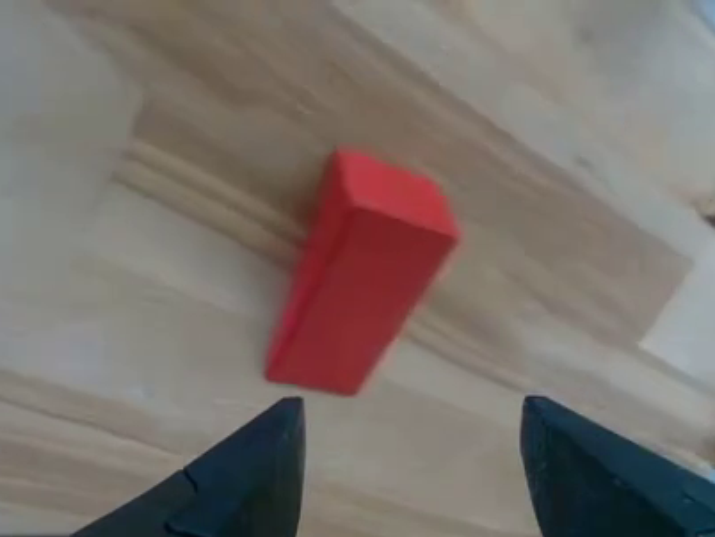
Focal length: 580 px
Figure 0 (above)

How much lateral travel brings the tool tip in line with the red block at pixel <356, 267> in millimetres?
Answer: Left by 13 mm
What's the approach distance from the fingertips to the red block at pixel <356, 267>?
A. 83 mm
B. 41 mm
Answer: B
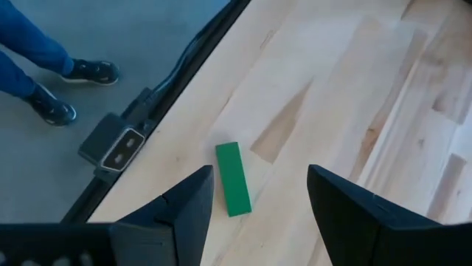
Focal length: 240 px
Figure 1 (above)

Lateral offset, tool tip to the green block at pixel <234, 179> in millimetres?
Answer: Left by 18 mm
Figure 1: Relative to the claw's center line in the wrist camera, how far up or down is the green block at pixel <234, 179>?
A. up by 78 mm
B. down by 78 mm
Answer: B
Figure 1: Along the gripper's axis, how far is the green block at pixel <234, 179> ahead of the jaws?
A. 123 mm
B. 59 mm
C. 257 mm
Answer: A
